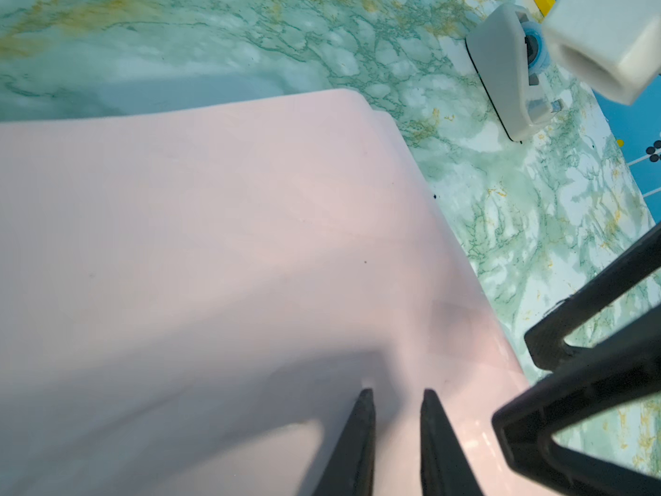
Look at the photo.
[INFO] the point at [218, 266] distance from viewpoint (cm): 9.6
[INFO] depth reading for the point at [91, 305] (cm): 8.7
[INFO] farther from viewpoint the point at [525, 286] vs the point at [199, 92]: point at [525, 286]
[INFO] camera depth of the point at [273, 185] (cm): 10.7
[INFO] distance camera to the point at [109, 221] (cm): 9.4
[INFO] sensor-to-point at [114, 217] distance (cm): 9.5
